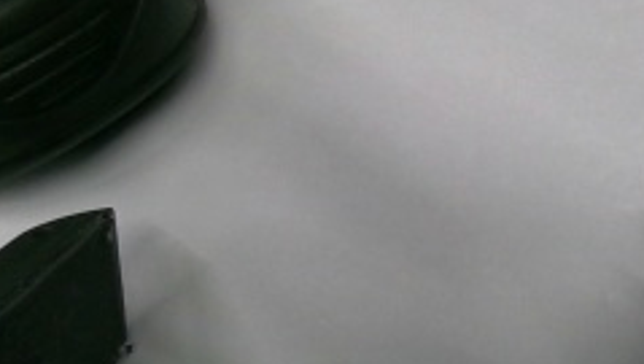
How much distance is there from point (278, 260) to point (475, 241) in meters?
0.04

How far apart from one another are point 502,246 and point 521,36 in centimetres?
5.0

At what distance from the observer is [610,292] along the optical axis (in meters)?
0.10

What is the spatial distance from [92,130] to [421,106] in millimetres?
64

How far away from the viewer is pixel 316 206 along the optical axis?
11.3cm

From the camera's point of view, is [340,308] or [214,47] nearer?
[340,308]

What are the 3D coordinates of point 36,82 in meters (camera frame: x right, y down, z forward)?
(-0.048, -0.017, 0.100)

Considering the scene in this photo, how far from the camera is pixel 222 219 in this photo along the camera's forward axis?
11.3cm

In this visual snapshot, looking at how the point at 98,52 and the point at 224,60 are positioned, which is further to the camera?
the point at 224,60

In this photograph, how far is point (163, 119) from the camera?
0.403ft

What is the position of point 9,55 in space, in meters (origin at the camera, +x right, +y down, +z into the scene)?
(-0.050, -0.020, 0.097)

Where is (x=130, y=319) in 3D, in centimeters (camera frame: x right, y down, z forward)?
(-3.4, 2.5, 10.5)

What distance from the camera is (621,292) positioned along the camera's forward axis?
10.3 cm

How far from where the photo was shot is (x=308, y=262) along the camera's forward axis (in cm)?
10.8

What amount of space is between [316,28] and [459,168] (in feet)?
0.15

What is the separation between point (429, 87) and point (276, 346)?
6.1 centimetres

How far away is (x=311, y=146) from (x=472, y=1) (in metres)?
0.05

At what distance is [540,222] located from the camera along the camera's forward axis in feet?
0.36

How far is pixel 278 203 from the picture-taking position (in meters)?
0.11

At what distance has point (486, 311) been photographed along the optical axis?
0.10 meters

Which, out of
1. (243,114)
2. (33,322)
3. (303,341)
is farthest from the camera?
(243,114)

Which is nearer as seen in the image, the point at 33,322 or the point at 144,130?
the point at 33,322

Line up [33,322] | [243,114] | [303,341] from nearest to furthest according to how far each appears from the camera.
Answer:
[33,322]
[303,341]
[243,114]
